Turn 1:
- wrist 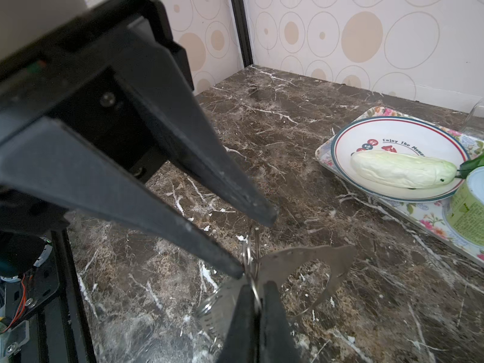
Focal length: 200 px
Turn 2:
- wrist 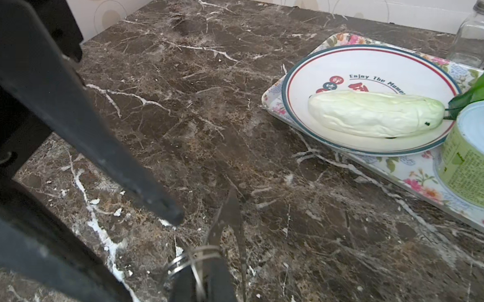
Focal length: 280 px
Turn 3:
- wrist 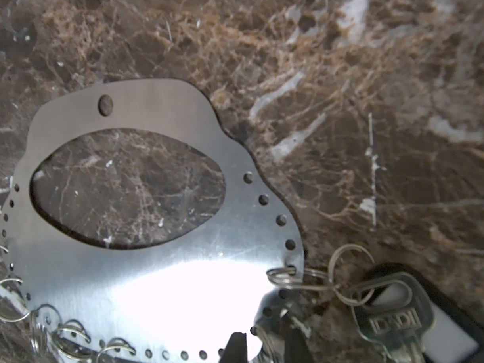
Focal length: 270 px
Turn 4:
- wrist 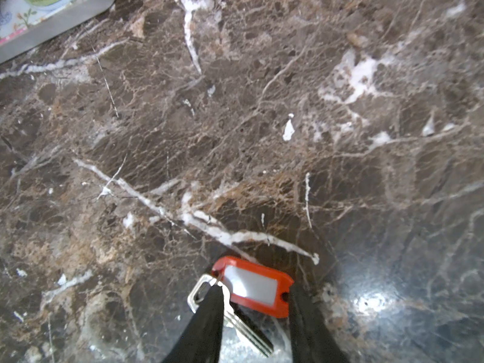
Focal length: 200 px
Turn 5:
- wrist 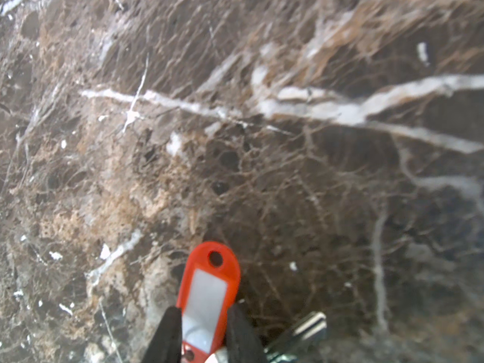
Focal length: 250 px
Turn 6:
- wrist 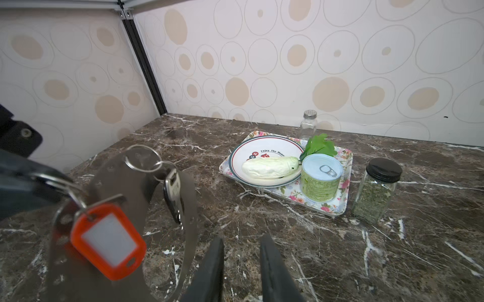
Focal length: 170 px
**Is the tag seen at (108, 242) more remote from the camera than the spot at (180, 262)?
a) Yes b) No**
b) No

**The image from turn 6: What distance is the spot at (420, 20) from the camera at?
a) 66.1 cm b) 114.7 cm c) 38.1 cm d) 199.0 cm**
c) 38.1 cm

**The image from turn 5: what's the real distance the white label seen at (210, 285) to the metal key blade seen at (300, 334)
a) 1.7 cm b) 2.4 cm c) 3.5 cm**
c) 3.5 cm

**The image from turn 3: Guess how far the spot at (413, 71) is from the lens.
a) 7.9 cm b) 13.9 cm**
a) 7.9 cm

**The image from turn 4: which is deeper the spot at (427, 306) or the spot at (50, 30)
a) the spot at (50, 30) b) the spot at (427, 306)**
a) the spot at (50, 30)

